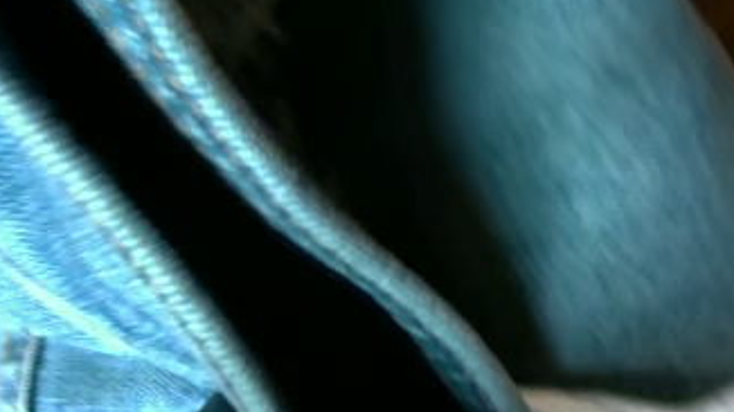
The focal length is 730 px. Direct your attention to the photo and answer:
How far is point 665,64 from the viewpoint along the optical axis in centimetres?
8.3

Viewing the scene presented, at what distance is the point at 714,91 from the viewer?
83mm

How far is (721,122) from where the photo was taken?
0.274ft

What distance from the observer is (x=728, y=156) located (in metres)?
0.08
